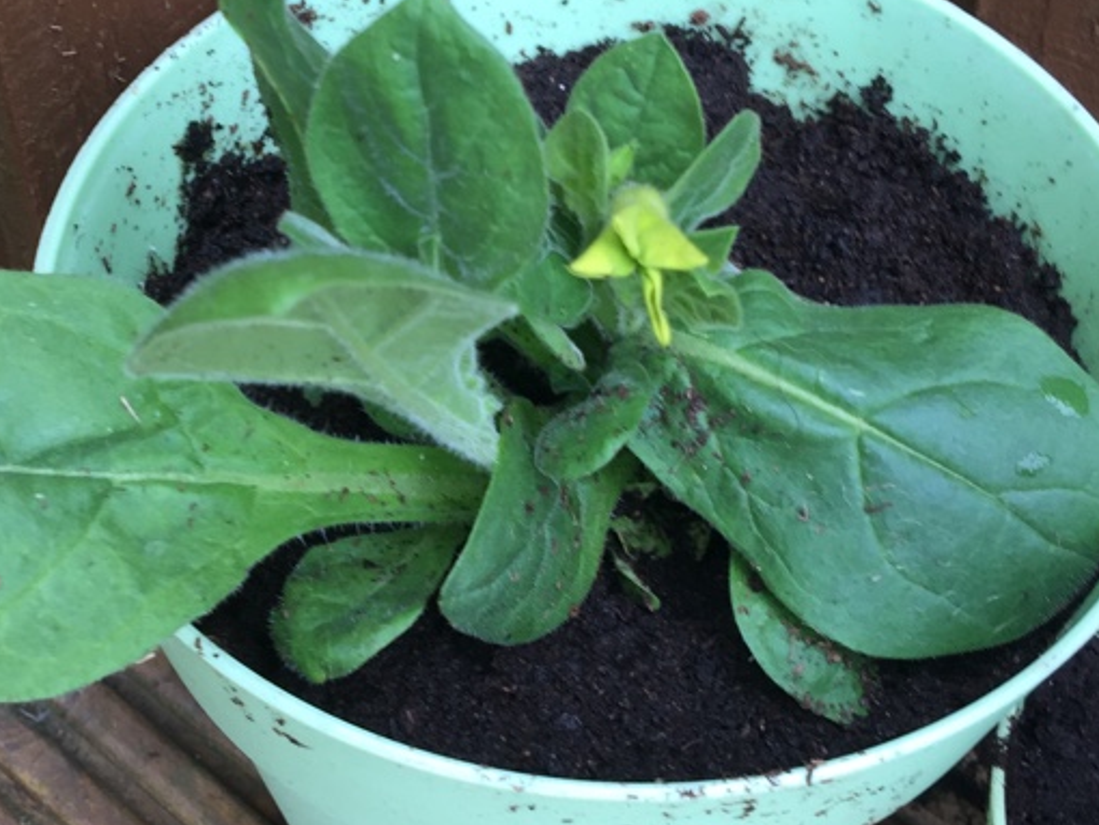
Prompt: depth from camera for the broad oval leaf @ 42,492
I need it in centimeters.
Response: Somewhere near 37.4 centimeters.

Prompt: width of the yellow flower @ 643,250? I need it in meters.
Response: I'd say 0.021 meters.

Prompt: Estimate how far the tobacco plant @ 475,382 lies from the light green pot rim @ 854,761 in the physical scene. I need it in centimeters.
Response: Around 8.0 centimeters, point to point.

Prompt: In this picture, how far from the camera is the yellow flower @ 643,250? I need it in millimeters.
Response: 339 millimeters.

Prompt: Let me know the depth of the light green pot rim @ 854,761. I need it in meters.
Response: About 0.381 meters.

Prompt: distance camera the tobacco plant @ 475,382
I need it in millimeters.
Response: Approximately 377 millimeters.

